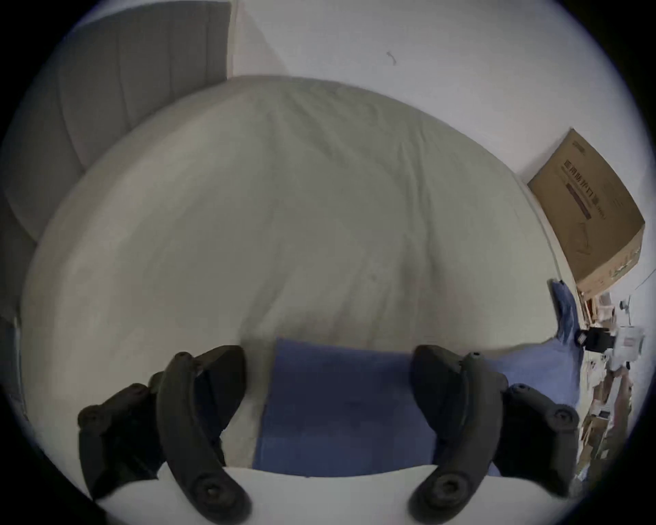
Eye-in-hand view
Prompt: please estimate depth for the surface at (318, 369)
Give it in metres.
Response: 0.089 m

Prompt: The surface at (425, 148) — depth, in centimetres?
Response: 26.0 cm

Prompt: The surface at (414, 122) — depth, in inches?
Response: 13.2 in

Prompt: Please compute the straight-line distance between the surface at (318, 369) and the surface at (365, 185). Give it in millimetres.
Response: 151 mm

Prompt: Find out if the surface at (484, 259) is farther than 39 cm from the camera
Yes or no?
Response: no

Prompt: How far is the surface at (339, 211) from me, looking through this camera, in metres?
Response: 0.141 m

